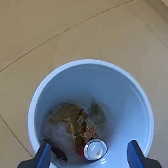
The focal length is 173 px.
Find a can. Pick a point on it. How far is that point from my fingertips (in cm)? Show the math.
Where the fingertips would meet: at (87, 147), depth ≈ 13.1 cm
Can: at (95, 150), depth ≈ 43.8 cm
Forward = object depth − fingertip depth = 43.8 − 13.1 = 30.7 cm
Right of the fingertips ≈ 2.1 cm
Down from the fingertips ≈ 9.0 cm
Total distance = √(forward² + right² + down²) = √(30.7² + 2.1² + 9.0²) = 32.1 cm
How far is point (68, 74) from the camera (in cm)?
33.7
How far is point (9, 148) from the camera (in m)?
0.48
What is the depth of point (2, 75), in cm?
52.8
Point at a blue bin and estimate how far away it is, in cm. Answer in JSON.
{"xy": [91, 71], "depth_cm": 35.8}
